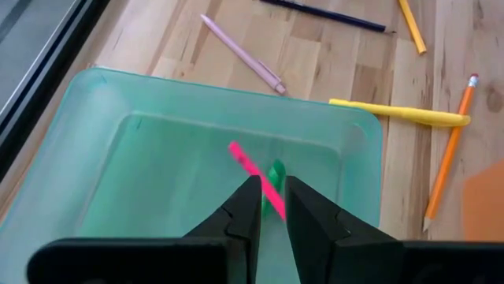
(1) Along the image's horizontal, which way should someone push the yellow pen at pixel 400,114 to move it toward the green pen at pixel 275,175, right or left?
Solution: left
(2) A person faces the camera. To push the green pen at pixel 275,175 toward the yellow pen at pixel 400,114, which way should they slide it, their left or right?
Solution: left
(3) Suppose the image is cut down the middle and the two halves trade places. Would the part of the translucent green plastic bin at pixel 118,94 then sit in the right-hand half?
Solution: yes
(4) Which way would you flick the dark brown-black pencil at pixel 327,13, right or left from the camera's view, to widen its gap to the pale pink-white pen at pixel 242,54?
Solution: right
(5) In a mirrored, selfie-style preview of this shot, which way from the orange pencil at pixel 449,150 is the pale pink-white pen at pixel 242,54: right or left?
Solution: right
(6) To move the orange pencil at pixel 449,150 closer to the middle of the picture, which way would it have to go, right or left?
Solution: left
